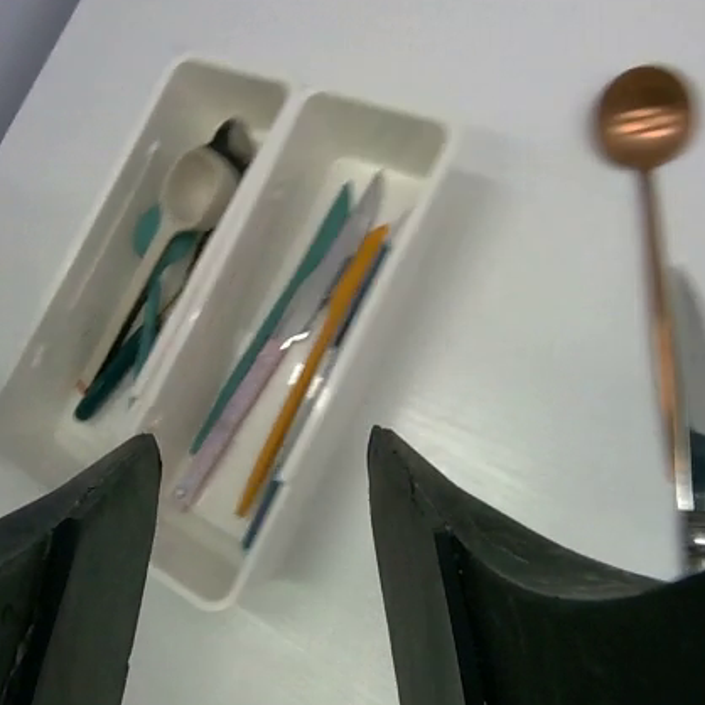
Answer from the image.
[request] How far to go forward till I'm level with the copper spoon at (x=645, y=120) in millimetres? Format: JSON
[reply] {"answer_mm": 228}
[request] How much lateral travel brings the tool tip in line with the copper spoon at (x=645, y=120) in millimetres? Format: JSON Use signs: + is right.
[reply] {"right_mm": 190}
